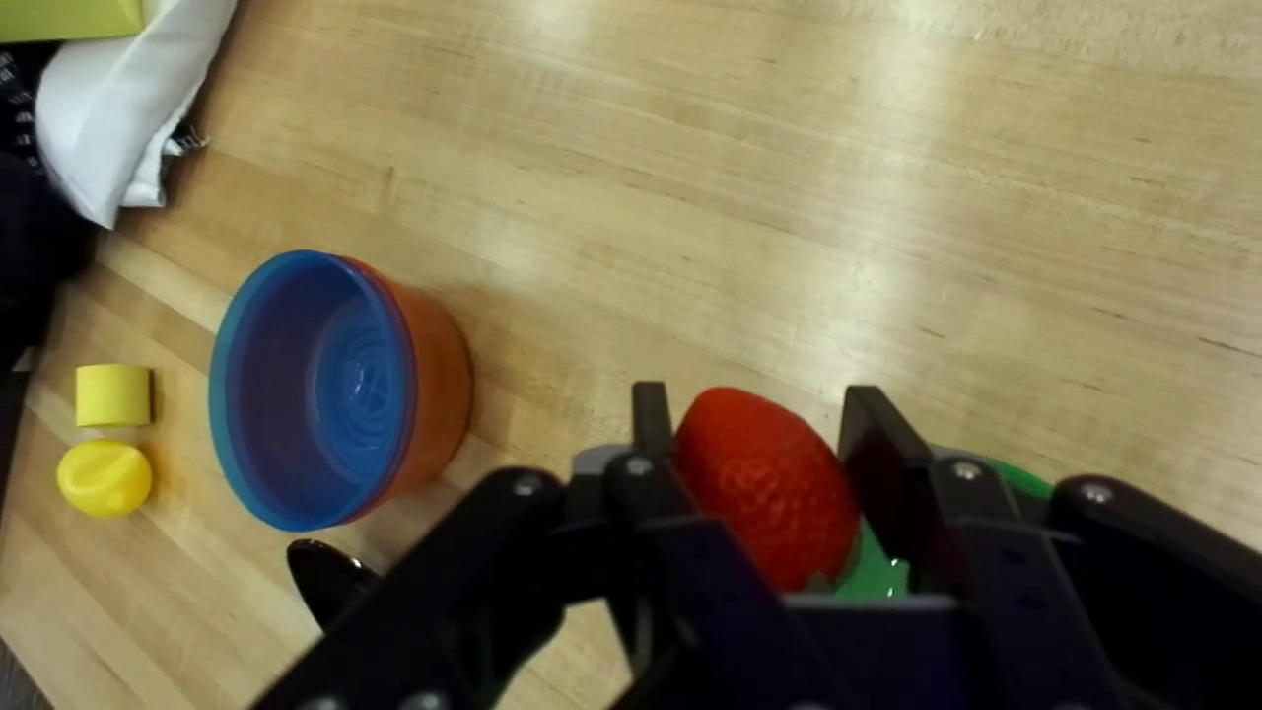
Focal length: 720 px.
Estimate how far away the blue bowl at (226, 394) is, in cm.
30.2
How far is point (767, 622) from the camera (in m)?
0.080
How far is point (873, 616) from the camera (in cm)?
9.2
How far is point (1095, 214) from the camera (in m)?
0.225
